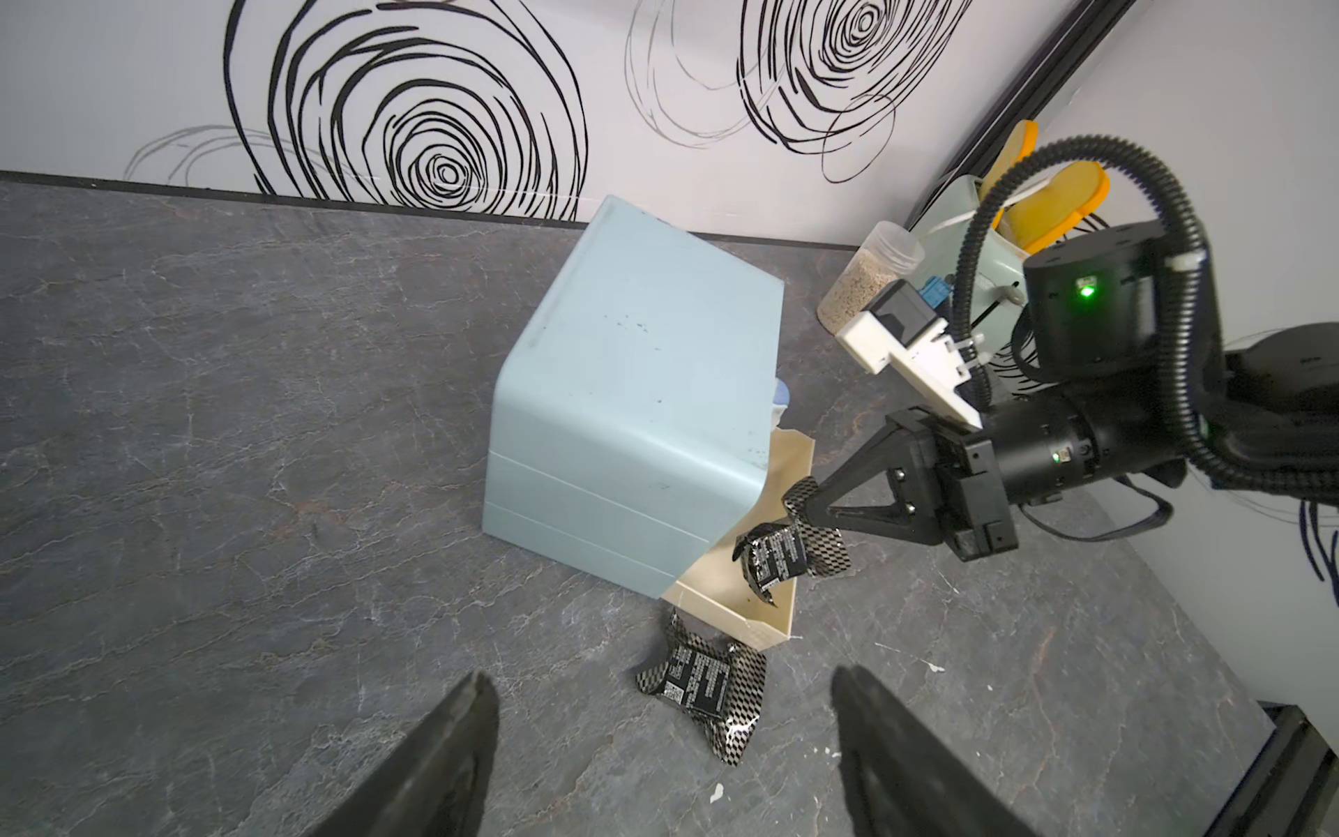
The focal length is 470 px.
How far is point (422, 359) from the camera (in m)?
0.384
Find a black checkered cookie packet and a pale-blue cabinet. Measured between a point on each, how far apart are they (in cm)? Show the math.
Black checkered cookie packet: pixel (779, 563), depth ≈ 30.0 cm
Pale-blue cabinet: pixel (629, 406), depth ≈ 21.4 cm
Difference across the image ≈ 12.8 cm
Depth difference = 30.0 − 21.4 = 8.6 cm
Total distance = √(difference across the image² + depth difference²) = √(12.8² + 8.6²) = 15.4 cm
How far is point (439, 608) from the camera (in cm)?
29.4
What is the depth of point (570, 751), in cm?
27.7
